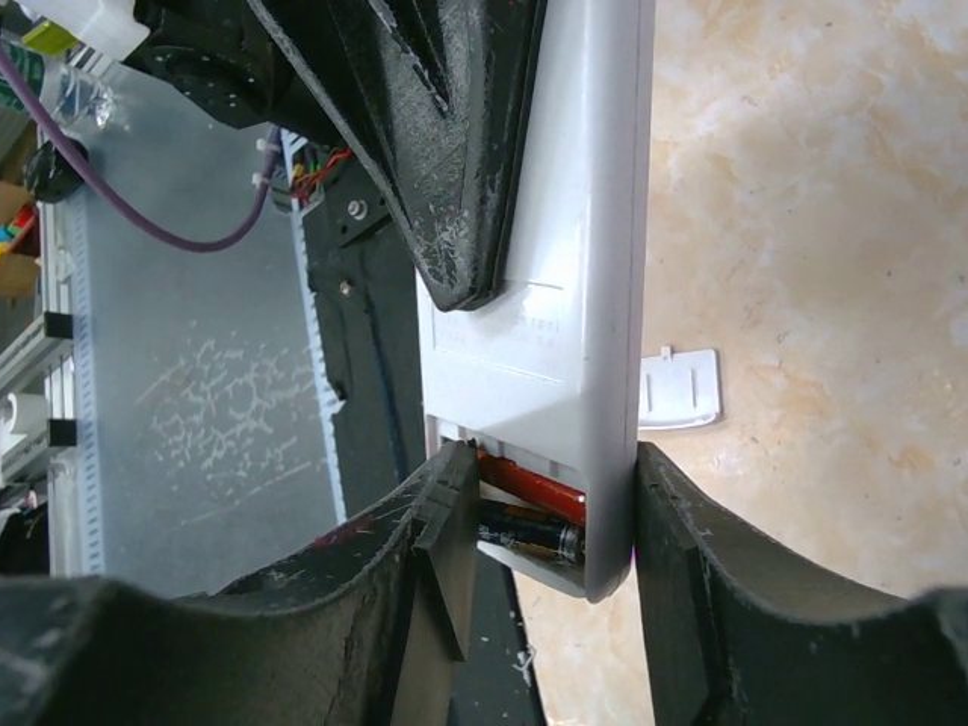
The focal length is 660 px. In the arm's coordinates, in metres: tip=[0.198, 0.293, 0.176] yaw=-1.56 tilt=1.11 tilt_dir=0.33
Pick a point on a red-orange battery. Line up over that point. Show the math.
Red-orange battery: at (527, 484)
Going straight down, the gripper lands at: (551, 457)
Error right in the picture ~ 0.004 m
Error up in the picture ~ -0.005 m
Picture right, in the arm's axes = (cos(yaw), sin(yaw)) = (cos(-1.56), sin(-1.56)) = (0.011, -1.000)
Picture up, in the arm's axes = (-sin(yaw), cos(yaw)) = (1.000, 0.011)
Move = error right * picture right + error up * picture up = 0.004 * (0.011, -1.000) + (-0.005) * (1.000, 0.011) = (-0.005, -0.004) m
Goal = tip + move = (0.198, 0.293) + (-0.005, -0.004) = (0.193, 0.289) m
Distance to move = sqrt((-0.005)**2 + (-0.004)**2) = 0.006 m
Lined up to begin with (within 0.02 m)? 0.006 < 0.02, so yes
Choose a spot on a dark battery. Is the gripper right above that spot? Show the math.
Dark battery: at (518, 528)
Going straight down, the gripper lands at: (551, 457)
Error right in the picture ~ 0.000 m
Error up in the picture ~ -0.014 m
Picture right, in the arm's axes = (cos(yaw), sin(yaw)) = (cos(-1.56), sin(-1.56)) = (0.011, -1.000)
Picture up, in the arm's axes = (-sin(yaw), cos(yaw)) = (1.000, 0.011)
Move = error right * picture right + error up * picture up = 0.000 * (0.011, -1.000) + (-0.014) * (1.000, 0.011) = (-0.014, 0.000) m
Goal = tip + move = (0.198, 0.293) + (-0.014, 0.000) = (0.184, 0.293) m
Distance to move = sqrt((-0.014)**2 + 0.000**2) = 0.014 m
Lined up (within 0.02 m)? 0.014 < 0.02, so yes
